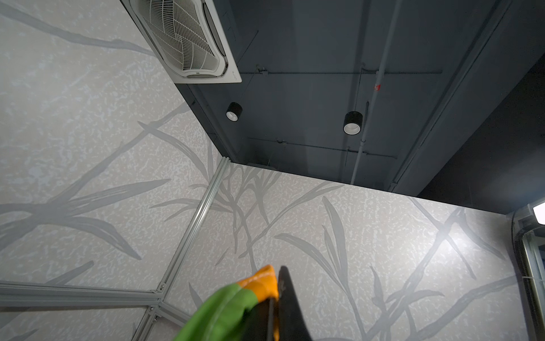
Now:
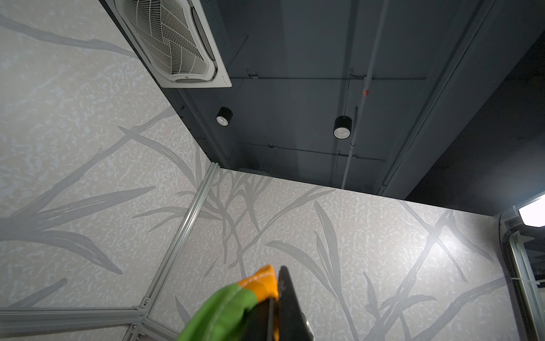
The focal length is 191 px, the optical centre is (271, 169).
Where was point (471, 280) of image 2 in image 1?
[480, 277]
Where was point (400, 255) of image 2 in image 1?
[408, 250]
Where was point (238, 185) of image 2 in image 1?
[248, 179]
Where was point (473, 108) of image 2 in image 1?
[491, 104]
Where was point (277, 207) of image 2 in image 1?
[286, 201]
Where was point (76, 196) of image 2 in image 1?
[101, 186]
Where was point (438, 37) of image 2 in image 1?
[457, 28]
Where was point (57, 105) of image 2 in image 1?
[85, 101]
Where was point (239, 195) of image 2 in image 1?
[249, 189]
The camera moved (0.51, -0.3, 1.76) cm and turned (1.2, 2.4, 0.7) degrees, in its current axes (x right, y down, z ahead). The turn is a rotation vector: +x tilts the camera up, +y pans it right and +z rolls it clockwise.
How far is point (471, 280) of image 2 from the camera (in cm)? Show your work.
In image 1: (480, 277)
Lens distortion: small, but non-square pixels can throw off triangulation
Depth ≈ 53.8 cm
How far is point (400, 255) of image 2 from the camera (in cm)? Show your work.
In image 1: (408, 250)
Lens distortion: small, but non-square pixels can throw off triangulation
Depth ≈ 59.7 cm
